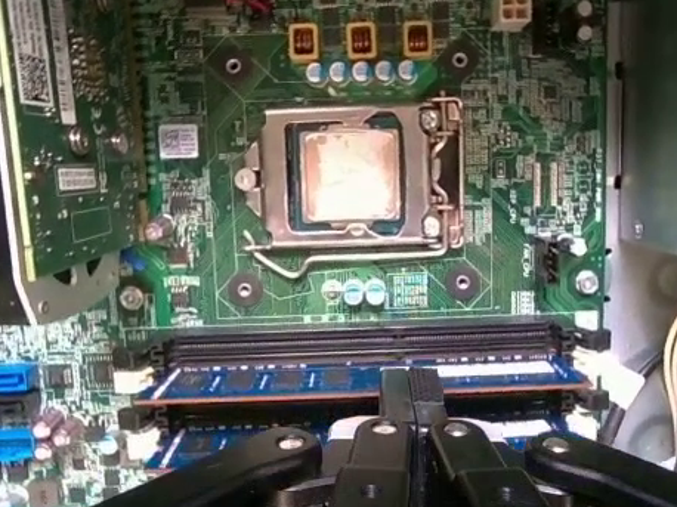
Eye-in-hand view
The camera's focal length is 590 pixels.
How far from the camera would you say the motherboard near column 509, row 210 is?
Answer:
19.8 centimetres
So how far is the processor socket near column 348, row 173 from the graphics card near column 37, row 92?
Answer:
9.3 centimetres
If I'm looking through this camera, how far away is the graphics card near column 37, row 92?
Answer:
13.3 centimetres
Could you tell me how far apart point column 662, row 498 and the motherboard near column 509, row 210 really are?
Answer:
11.9 centimetres
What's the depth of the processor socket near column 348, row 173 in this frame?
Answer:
19.2 centimetres
